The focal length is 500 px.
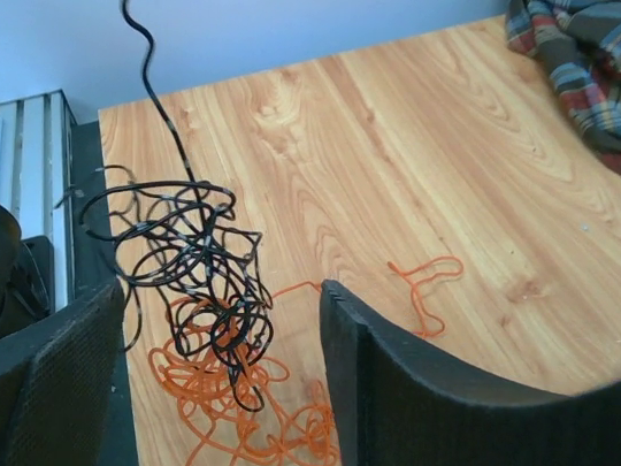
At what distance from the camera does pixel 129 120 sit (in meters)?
0.486

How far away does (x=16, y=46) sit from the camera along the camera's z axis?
0.462 meters

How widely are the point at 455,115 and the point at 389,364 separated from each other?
0.439 meters

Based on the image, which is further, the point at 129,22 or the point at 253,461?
the point at 129,22

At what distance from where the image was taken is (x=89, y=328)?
10.9 cm

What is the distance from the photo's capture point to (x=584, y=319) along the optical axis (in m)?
0.360

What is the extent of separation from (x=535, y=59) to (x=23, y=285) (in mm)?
525

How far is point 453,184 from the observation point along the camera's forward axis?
434 millimetres

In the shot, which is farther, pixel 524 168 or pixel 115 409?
pixel 524 168

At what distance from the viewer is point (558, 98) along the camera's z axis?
0.501 meters

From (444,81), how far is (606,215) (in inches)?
7.79

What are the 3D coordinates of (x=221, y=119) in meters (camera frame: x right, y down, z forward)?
(-0.090, -0.114, 0.486)

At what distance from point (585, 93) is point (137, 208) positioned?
0.402 metres

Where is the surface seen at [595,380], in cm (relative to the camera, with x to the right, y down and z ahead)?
(17.5, 9.2, 33.4)

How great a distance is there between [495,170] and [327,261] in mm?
172

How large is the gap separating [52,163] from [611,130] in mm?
496

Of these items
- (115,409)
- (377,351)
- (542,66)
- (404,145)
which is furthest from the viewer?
(542,66)

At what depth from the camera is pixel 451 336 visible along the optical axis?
1.148 ft

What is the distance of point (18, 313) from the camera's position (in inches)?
11.72

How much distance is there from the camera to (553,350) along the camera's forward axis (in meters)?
0.345

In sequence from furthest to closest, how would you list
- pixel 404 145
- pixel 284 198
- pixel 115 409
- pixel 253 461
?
pixel 404 145, pixel 284 198, pixel 115 409, pixel 253 461

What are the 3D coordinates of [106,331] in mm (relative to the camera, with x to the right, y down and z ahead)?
(-53, 26, 122)

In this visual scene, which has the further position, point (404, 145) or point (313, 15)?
point (313, 15)
